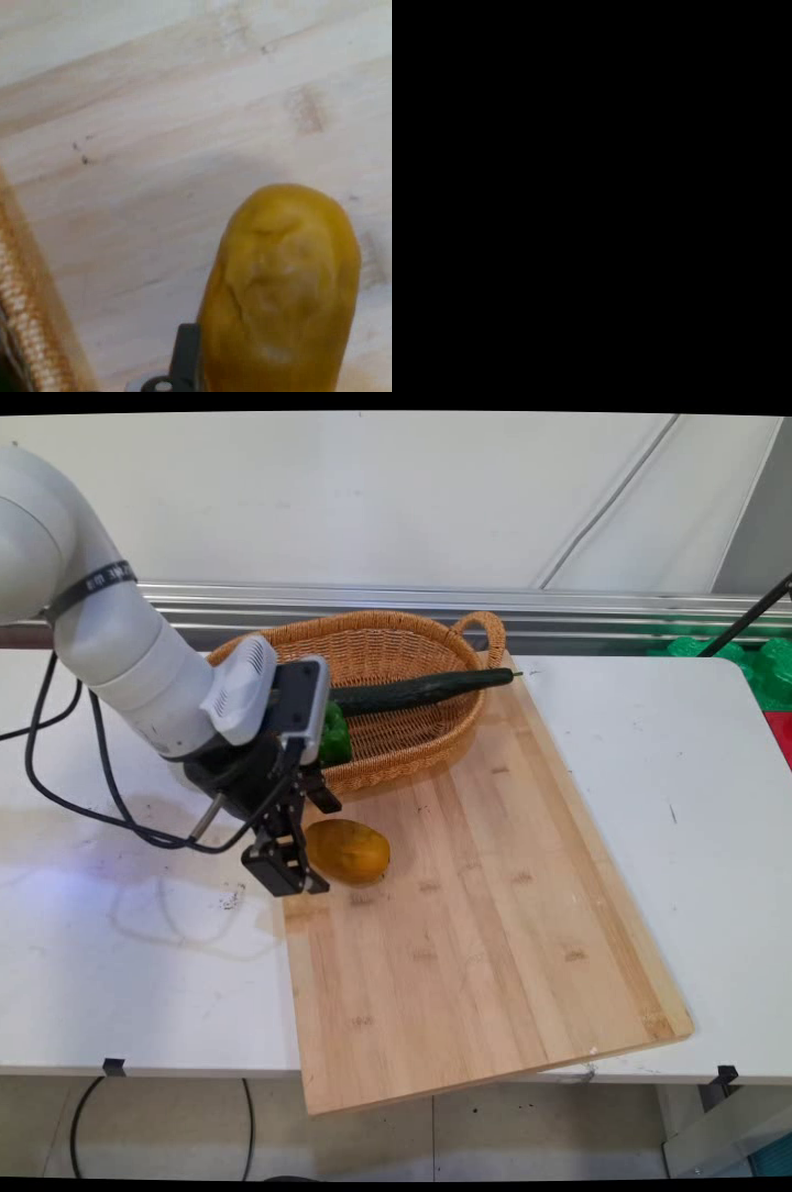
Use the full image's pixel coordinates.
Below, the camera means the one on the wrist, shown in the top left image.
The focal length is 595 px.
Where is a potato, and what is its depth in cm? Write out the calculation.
Location: (279, 295)
Endpoints: (206, 283), (351, 322)
Apparent size = √((351 − 206)² + (322 − 283)²) = 150 px
Physical size ≈ 5.1 cm
Distance = focal length × physical size / apparent size = 595 × 5.1 / 150 = 20.2 cm
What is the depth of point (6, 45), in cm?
29.1
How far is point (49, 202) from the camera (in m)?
0.275
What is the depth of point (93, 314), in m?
0.263
